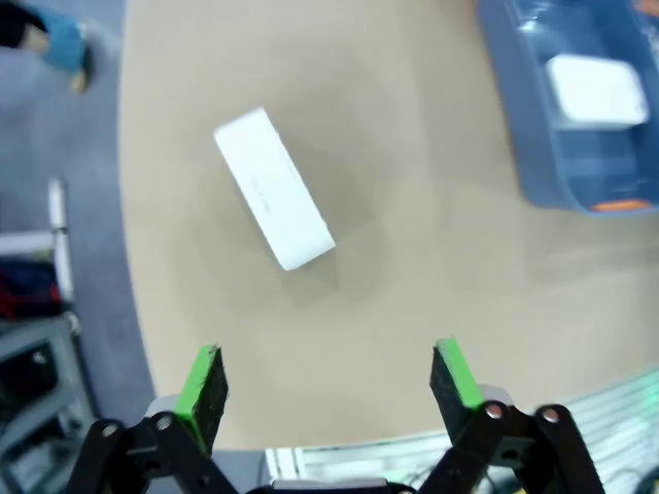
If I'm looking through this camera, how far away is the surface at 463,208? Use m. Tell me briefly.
About 0.360 metres from the camera.
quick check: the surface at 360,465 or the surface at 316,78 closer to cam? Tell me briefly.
That would be the surface at 316,78.
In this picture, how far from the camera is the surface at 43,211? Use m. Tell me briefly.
About 1.230 metres from the camera.
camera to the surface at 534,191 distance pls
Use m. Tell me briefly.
0.323 metres from the camera.
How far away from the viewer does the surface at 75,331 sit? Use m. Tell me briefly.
It's 1.253 metres away.
